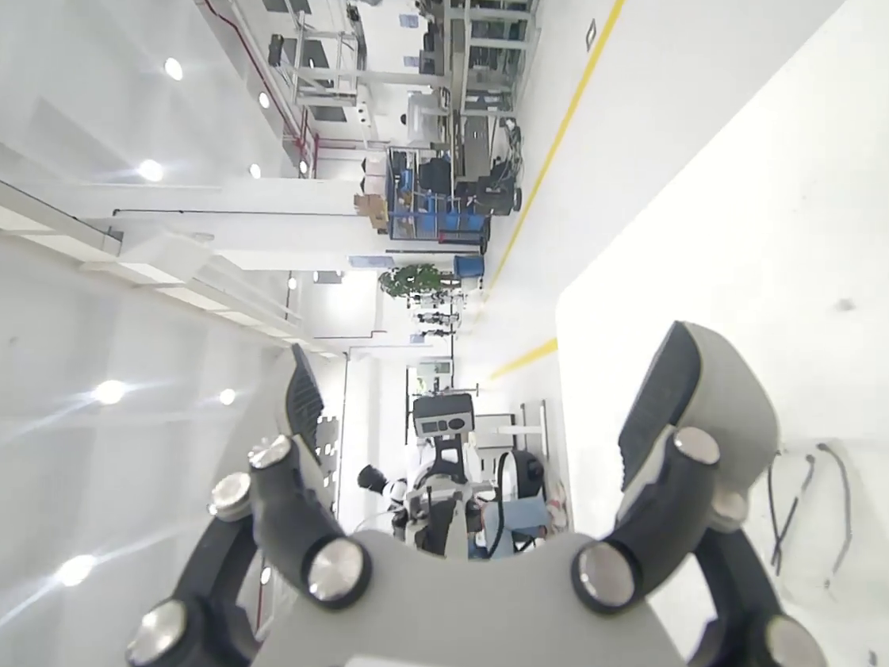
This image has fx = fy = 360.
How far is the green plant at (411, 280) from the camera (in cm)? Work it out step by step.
Real span ~ 107.3 cm
Edge pixels: (381, 288), (442, 273)
Span in the image = sqrt((442 - 381)**2 + (288 - 273)**2) = 63 px
Distance from the camera = focal length * real span / span in the image = 360 * 107.3 / 63 = 613.1 cm
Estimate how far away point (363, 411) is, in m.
7.075
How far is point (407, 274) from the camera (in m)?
5.897
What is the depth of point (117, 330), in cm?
424.3
